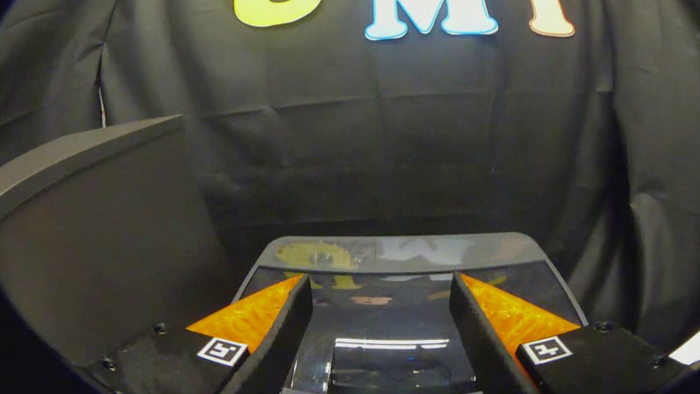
Next, the distance between the cloth wall seen at <388, 148> and the surface at <219, 256>. Reply in plain English. Around 54.3 centimeters.
Next, the distance between the surface at <543, 141> and the surface at <483, 164>. Reply in plain English. Around 20.7 centimeters.
Next, the distance between the surface at <626, 124> and the surface at <199, 61>. Reply in plain English. Around 125.0 centimeters.
Next, the distance between the surface at <445, 55> and the surface at <173, 144>. Reply in plain English. Around 65.2 centimeters.
What's the camera's distance to the cloth wall seen at <388, 148>? Reply in plain English. That's 74.1 centimeters.
Tell me the distance from the viewpoint to the surface at <219, 256>. Reply in plain English. The depth is 33.2 centimeters.
The surface at <199, 61> — depth? Reply in plain English. Estimated at 66.6 centimeters.
distance camera the surface at <626, 124>
Reply in plain English. About 48.3 centimeters from the camera.
